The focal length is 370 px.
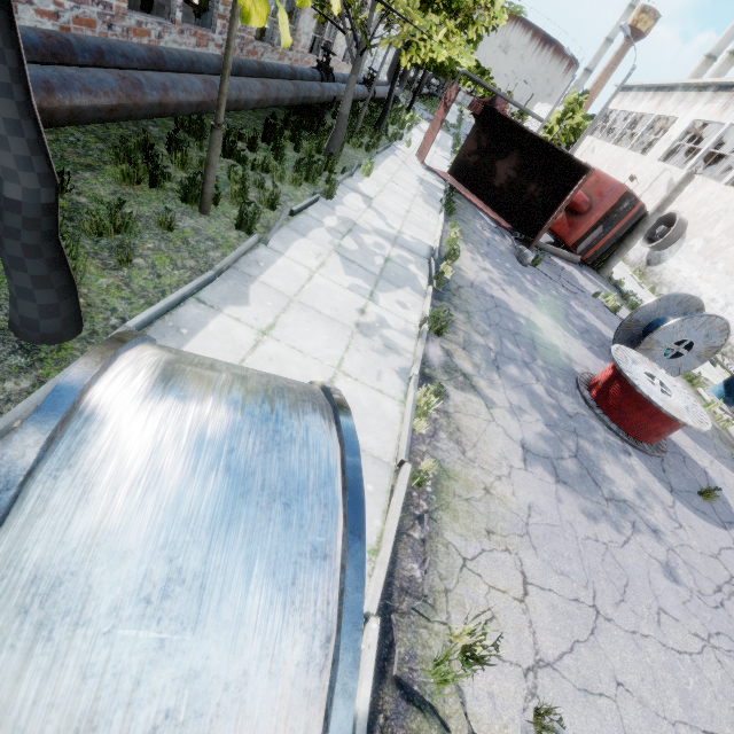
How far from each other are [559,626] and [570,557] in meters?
0.88

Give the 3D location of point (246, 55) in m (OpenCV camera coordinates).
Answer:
(-4.27, -10.98, 12.95)

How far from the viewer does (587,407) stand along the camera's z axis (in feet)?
23.0

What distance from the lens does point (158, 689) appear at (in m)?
0.77

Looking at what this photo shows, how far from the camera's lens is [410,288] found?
727 cm

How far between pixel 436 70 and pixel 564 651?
64.0ft

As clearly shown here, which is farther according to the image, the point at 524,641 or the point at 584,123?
the point at 584,123

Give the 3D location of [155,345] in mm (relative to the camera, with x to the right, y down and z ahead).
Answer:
(-852, -85, 1479)

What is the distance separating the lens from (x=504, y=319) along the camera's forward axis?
8.26 metres

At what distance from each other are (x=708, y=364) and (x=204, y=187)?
17628mm

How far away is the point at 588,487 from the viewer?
5.25 m

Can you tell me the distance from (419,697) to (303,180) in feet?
29.4

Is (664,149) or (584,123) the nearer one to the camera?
(664,149)

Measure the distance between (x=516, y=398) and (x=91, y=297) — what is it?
5.96 meters

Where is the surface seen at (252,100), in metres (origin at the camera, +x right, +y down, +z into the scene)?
(-2.49, -5.81, 8.00)

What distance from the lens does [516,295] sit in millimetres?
9797

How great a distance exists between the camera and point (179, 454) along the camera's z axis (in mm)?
1017

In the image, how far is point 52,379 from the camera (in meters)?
2.94

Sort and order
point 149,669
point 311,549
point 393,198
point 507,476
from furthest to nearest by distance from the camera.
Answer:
point 393,198, point 507,476, point 311,549, point 149,669

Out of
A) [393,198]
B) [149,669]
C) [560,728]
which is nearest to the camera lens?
[149,669]

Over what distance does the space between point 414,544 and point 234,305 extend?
3.49 meters

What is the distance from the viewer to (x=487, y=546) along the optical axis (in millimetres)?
3807
